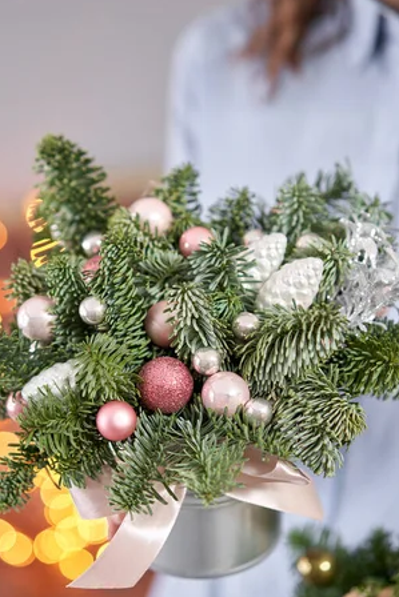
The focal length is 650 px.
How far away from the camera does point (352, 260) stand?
0.49m

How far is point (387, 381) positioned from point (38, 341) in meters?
0.26

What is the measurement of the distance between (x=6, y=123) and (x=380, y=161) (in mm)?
706

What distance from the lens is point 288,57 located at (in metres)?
0.87

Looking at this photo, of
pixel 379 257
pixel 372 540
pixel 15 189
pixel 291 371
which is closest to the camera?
pixel 291 371

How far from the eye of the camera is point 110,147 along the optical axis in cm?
129

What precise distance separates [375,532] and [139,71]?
2.96ft

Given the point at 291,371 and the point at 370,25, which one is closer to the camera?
the point at 291,371

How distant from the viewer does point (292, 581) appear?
0.81 m

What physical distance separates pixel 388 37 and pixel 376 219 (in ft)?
1.11

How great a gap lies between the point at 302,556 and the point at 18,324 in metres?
0.40

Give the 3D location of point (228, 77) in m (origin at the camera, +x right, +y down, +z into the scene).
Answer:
(0.04, -0.31, 0.93)

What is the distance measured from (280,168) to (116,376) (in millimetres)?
512

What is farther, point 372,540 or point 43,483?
point 43,483

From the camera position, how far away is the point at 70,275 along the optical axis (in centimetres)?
45

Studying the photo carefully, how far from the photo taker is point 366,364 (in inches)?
18.2

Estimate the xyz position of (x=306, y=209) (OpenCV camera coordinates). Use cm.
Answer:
(9, -7, 55)

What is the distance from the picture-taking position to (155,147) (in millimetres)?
1330

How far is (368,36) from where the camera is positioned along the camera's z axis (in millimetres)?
799

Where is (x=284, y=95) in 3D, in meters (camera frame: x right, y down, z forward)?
(0.11, -0.27, 0.88)

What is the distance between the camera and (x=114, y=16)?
1126 millimetres

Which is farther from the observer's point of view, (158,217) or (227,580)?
(227,580)

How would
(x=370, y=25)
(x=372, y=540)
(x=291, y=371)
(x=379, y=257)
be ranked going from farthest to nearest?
1. (x=370, y=25)
2. (x=372, y=540)
3. (x=379, y=257)
4. (x=291, y=371)
